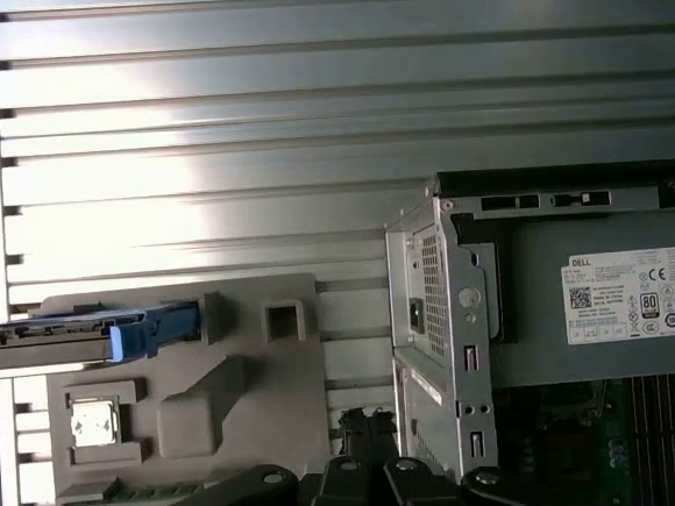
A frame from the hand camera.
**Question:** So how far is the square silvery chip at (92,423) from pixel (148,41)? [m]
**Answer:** 0.306

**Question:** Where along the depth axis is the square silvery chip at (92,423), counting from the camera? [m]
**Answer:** 0.339

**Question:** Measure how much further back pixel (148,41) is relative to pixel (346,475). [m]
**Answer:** 0.271

